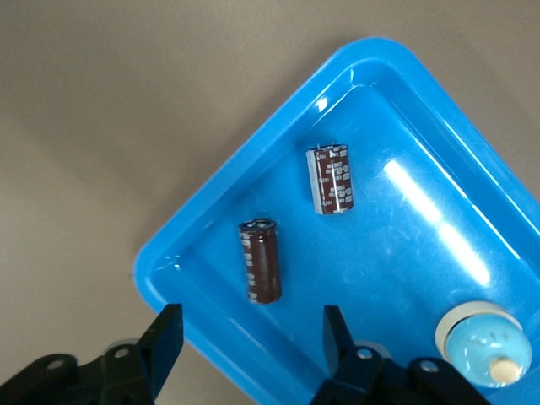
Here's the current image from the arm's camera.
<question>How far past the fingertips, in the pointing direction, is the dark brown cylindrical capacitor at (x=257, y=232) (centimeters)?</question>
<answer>Roughly 7.7 centimeters.</answer>
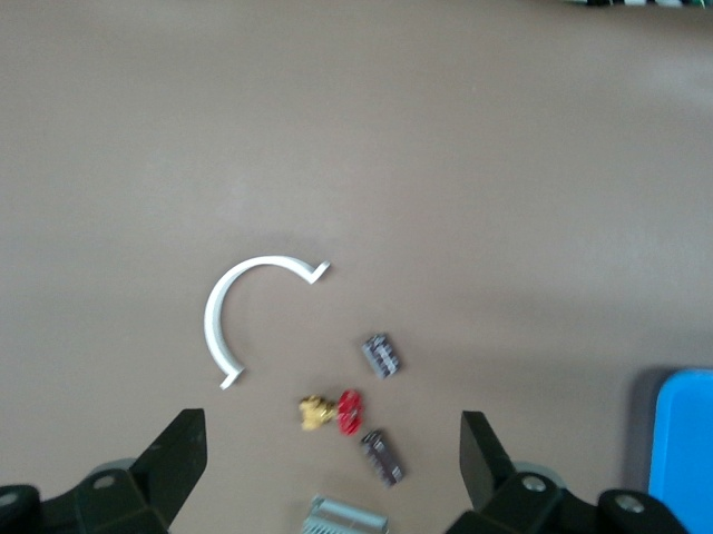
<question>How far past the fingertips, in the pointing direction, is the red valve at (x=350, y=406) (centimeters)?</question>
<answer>Roughly 32.7 centimeters.</answer>
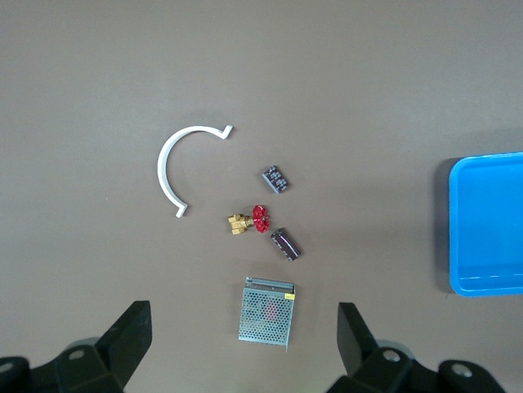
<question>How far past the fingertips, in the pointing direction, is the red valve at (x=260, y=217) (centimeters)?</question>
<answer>Roughly 41.3 centimeters.</answer>
